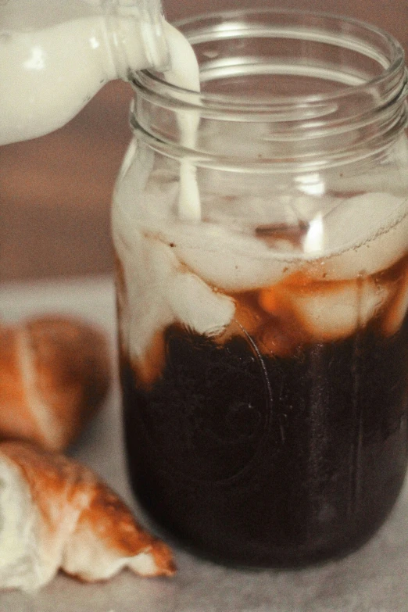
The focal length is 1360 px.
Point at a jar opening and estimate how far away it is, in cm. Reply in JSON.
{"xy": [284, 62], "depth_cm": 42.7}
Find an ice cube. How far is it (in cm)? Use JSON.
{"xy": [229, 258], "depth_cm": 36.4}
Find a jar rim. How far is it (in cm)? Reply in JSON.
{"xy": [269, 103], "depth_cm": 34.9}
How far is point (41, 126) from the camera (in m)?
0.357
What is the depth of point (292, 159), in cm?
36.1
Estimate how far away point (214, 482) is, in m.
0.387
